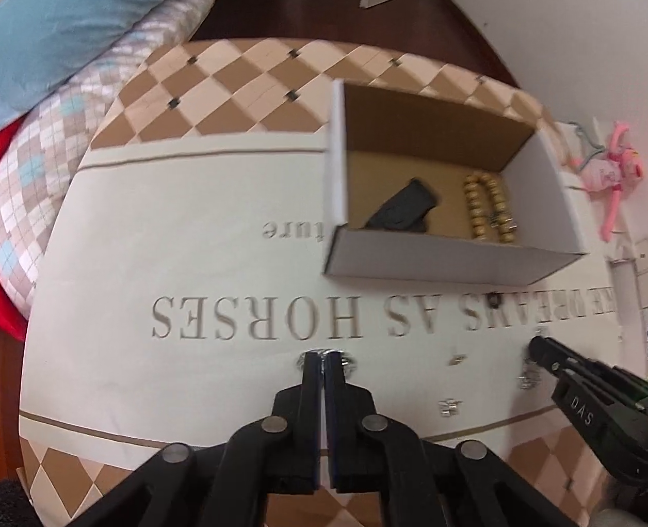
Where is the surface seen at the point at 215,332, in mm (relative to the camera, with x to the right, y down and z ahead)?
(-70, 44, 194)

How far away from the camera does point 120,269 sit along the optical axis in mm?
201

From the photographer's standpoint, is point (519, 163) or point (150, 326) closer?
point (150, 326)

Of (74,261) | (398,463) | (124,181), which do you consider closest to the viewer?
(398,463)

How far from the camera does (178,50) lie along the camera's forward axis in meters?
0.30

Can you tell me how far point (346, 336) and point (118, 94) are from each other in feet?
1.17

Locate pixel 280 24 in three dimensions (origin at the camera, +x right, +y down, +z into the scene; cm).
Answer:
(-18.2, -104.2, 107.7)

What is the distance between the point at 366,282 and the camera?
21.7 centimetres

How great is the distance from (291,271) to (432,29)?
1.66 metres

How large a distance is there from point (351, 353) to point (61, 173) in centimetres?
31.9

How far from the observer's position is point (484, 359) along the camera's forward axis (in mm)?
204

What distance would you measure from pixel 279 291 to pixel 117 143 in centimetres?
22.0

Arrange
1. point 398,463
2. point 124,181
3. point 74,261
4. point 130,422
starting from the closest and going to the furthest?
point 398,463, point 130,422, point 74,261, point 124,181

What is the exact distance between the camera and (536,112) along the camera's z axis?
0.33 m

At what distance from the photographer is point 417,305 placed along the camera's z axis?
0.703 ft

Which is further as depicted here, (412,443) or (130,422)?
(130,422)

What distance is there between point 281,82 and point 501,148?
0.728 ft

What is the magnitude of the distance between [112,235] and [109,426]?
14.5 centimetres

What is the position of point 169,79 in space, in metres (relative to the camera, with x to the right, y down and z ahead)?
(-0.170, -0.208, 0.281)

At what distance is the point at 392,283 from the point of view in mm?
218

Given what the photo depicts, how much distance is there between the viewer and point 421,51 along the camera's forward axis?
109.7 centimetres

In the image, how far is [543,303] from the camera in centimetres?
22.6

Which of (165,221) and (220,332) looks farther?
(165,221)
